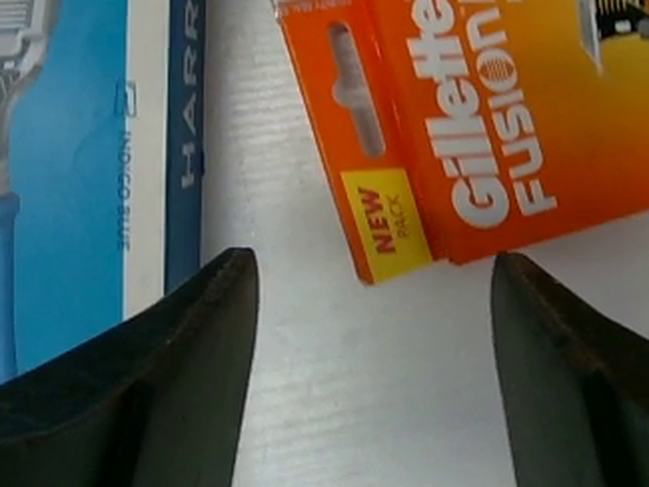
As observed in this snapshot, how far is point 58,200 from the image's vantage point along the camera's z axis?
193 millimetres

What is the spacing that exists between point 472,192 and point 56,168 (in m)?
0.100

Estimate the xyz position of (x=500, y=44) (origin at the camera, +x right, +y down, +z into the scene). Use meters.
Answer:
(0.043, -0.048, 0.186)

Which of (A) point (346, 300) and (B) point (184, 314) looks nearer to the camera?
(B) point (184, 314)

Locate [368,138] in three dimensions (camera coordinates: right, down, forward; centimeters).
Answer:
(1.1, -2.6, 19.5)

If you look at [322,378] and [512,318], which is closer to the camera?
[512,318]

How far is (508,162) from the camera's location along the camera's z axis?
0.190 m

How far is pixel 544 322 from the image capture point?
10.2 cm

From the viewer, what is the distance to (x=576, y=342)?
94mm

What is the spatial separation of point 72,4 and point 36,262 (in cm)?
6.2

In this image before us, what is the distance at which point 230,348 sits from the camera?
0.126m

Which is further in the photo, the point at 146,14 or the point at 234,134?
the point at 234,134

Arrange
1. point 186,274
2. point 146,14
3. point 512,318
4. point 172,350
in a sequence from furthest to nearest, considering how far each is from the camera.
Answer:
point 186,274, point 146,14, point 512,318, point 172,350

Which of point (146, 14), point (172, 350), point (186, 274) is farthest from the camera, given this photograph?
point (186, 274)

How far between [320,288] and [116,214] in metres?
0.061

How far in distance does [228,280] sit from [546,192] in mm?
96

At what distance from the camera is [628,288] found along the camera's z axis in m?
0.218

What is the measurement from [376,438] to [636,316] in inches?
3.19

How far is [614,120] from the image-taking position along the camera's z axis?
18.6 centimetres

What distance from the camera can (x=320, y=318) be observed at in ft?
0.740

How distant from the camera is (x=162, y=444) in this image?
91mm

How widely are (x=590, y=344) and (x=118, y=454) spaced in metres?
0.054

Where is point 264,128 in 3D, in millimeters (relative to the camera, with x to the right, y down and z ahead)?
(-16, -32, 218)
